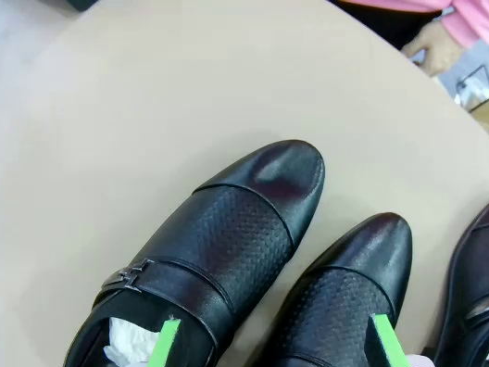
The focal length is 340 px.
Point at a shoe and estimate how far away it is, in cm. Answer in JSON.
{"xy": [206, 268], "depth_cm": 18.8}
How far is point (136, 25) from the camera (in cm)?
27.8
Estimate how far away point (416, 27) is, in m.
0.472
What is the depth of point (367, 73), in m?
0.308
